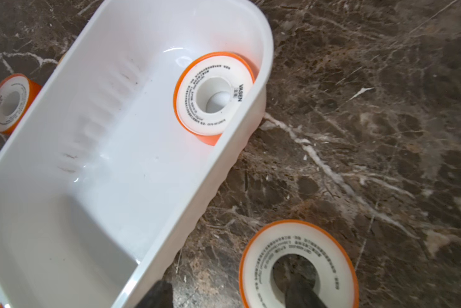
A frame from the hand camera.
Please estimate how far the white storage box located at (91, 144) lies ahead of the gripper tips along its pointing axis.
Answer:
0.14 m.
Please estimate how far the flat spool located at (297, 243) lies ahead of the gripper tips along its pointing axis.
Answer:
0.04 m.
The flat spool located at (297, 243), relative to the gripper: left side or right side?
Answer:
Right.
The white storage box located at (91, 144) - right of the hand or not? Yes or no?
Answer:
No.
